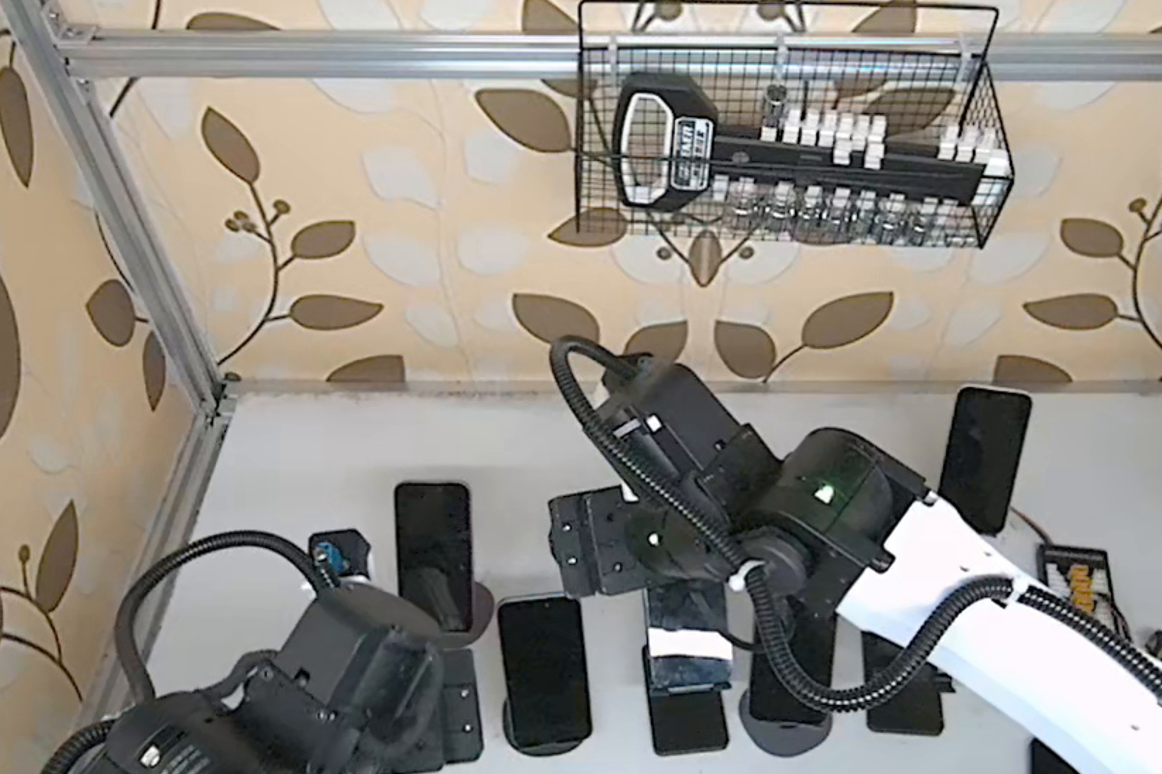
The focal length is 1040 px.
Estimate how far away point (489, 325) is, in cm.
119.9
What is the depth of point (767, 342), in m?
1.22
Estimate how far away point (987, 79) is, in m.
0.91
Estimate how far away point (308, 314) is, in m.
1.20
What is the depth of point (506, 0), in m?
0.92
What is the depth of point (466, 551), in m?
0.96
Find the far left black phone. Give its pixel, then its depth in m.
(432, 537), 0.973 m
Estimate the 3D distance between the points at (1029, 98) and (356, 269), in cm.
71.0
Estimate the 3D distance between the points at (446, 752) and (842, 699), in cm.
27.5
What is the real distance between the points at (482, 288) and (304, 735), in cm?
76.1
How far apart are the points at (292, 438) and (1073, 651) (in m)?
0.95
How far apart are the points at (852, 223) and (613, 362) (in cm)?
38.0
